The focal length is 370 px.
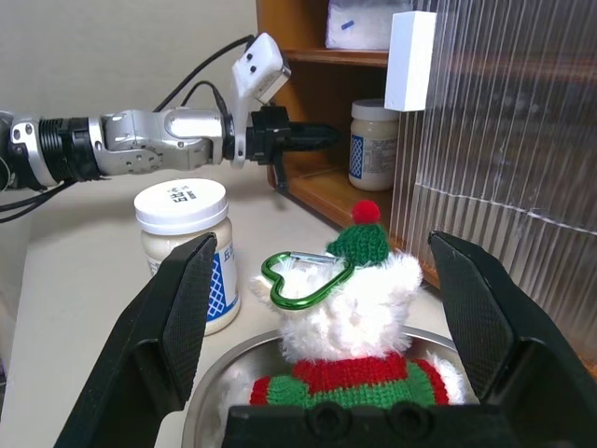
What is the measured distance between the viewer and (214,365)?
0.184 metres

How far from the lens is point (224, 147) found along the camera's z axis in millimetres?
367

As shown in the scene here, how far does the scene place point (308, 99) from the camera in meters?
0.425

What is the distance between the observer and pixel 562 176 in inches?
7.31

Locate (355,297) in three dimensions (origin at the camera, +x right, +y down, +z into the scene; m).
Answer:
(0.025, 0.029, 0.148)

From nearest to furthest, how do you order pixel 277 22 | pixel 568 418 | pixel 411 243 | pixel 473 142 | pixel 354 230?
pixel 568 418 < pixel 354 230 < pixel 473 142 < pixel 411 243 < pixel 277 22

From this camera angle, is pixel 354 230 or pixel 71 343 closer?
pixel 354 230

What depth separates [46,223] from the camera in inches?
16.04

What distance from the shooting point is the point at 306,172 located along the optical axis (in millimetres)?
466

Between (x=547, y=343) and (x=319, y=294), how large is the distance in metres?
0.090

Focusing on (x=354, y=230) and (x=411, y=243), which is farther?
(x=411, y=243)

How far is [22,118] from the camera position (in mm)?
321

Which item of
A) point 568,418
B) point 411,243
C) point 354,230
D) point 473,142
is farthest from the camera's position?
point 411,243

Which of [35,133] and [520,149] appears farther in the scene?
[35,133]

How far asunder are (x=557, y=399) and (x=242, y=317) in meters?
0.228

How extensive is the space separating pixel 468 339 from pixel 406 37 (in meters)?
0.195

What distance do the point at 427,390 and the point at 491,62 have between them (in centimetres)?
17.2

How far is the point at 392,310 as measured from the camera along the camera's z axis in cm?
15.1

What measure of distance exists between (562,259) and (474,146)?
3.09 inches

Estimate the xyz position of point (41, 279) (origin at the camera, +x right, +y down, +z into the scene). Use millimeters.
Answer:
(-215, 48, 316)

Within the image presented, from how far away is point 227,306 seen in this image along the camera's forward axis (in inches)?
10.05

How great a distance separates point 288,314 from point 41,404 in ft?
0.541

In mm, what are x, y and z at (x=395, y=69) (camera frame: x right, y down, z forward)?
(64, -97, 232)
